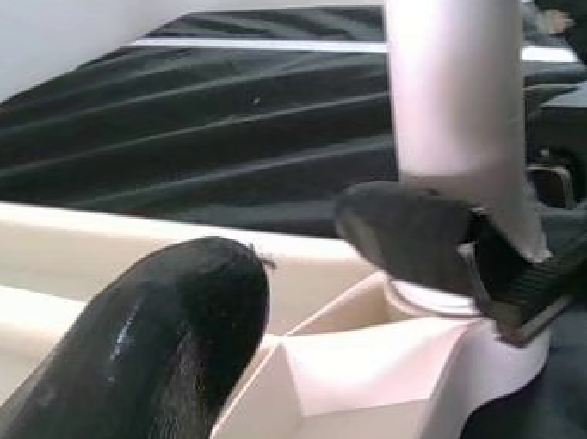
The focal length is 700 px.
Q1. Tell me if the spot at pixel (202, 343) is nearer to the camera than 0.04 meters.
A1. No

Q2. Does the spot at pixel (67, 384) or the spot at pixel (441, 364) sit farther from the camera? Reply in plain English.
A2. The spot at pixel (441, 364) is deeper.

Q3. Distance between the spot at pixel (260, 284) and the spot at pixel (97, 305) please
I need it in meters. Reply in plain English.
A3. They're about 0.029 meters apart.

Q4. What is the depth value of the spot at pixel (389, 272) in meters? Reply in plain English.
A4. 0.184 meters.

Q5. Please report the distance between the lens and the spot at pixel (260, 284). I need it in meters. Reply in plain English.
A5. 0.100 meters or so.

